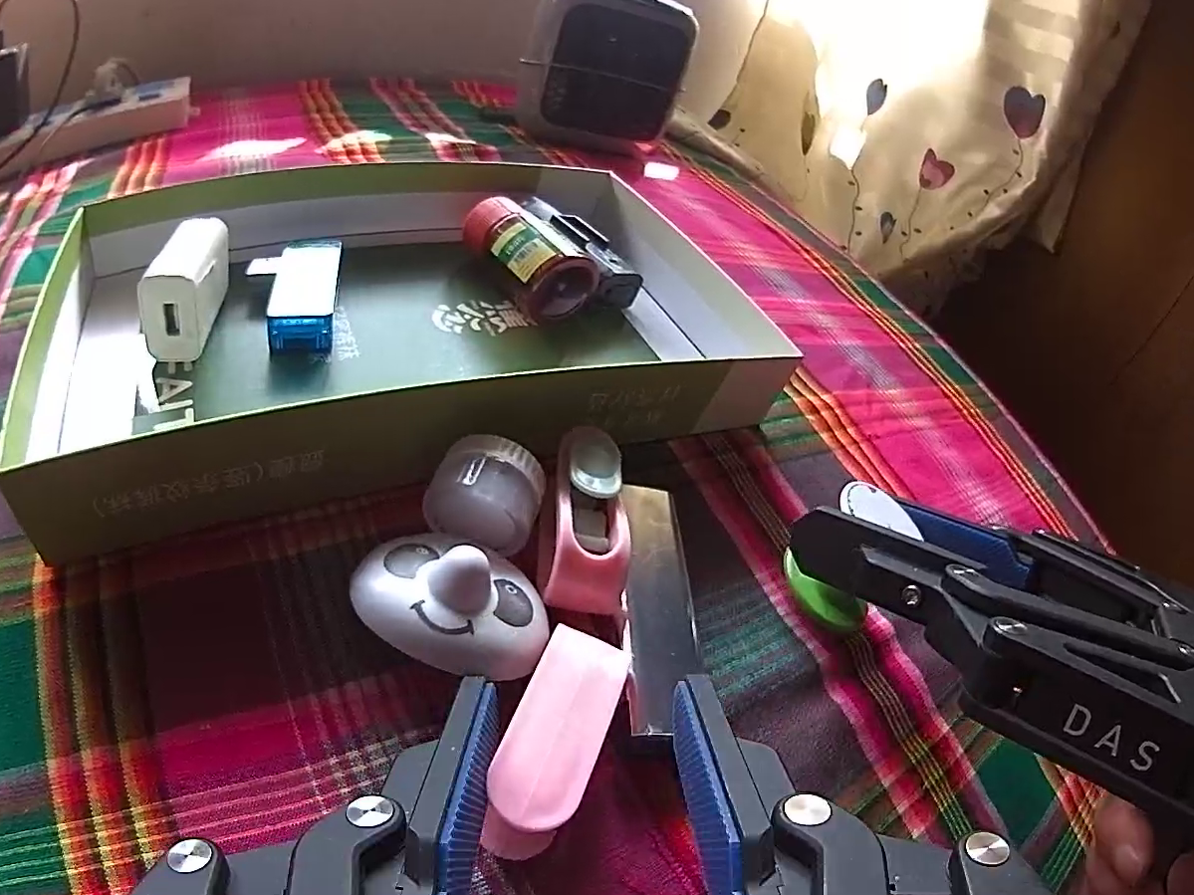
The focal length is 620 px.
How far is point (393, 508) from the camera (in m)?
0.158
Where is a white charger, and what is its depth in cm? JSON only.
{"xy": [186, 279], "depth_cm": 14.2}
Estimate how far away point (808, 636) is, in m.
0.173
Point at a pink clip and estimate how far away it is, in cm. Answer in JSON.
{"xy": [541, 769], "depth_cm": 10.6}
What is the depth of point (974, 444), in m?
0.289
